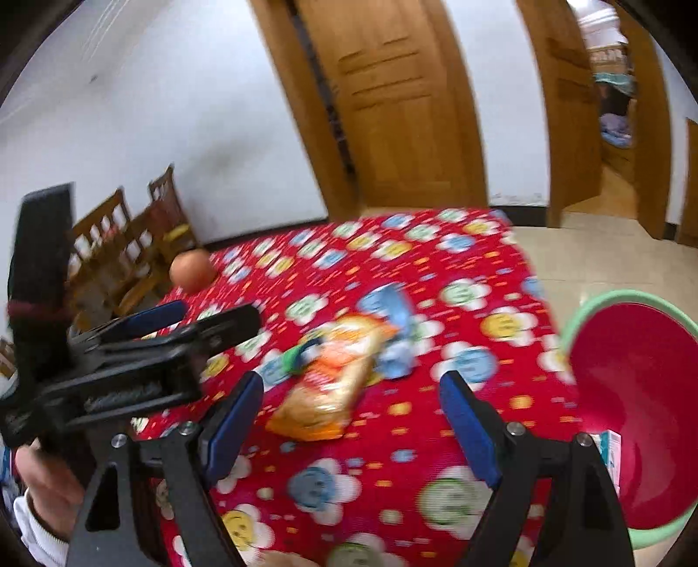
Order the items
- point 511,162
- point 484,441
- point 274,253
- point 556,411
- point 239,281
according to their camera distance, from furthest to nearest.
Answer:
point 511,162 → point 274,253 → point 239,281 → point 556,411 → point 484,441

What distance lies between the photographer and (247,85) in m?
1.122

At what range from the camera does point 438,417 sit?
13.9 centimetres

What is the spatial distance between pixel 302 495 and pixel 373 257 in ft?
0.787

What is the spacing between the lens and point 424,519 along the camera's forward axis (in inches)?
3.79

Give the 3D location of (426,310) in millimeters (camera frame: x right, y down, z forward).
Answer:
(61, 5, 208)

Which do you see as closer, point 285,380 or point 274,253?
point 285,380

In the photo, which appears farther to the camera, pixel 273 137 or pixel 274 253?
pixel 273 137

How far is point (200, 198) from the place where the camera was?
6.046 feet

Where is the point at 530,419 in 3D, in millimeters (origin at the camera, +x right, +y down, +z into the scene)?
(102, 66, 115)

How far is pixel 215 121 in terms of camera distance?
133.6 centimetres

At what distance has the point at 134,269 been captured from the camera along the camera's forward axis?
112.7 centimetres

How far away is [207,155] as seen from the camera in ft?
5.080

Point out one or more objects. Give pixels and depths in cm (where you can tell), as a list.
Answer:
- orange snack wrapper (325, 392): 15.4 cm
- blue wrapper (398, 304): 20.0 cm
- small green-and-striped scrap (299, 356): 17.3 cm
- bin (611, 305)

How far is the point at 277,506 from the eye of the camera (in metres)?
0.119

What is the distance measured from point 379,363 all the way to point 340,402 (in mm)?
36

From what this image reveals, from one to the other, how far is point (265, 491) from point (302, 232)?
1.187 feet

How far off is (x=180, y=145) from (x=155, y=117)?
40.9 centimetres
